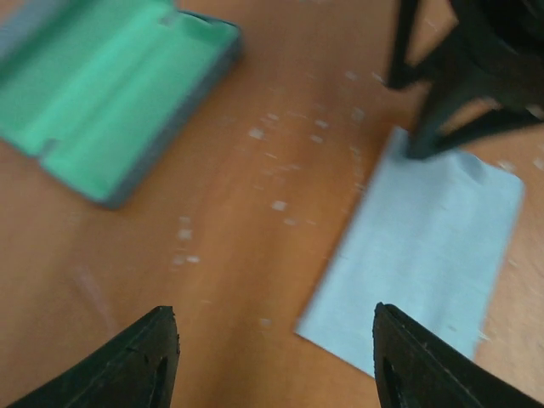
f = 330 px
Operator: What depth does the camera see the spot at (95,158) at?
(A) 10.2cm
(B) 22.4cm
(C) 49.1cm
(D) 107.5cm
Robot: (B)
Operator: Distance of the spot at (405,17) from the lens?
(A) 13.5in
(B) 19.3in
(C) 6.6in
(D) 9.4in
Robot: (C)
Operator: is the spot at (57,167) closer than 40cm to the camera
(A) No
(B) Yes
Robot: (B)
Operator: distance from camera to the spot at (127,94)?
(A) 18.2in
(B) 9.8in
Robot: (B)
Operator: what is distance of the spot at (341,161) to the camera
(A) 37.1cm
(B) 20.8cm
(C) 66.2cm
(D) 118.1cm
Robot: (B)
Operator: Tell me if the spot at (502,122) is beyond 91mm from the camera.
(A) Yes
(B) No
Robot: (A)
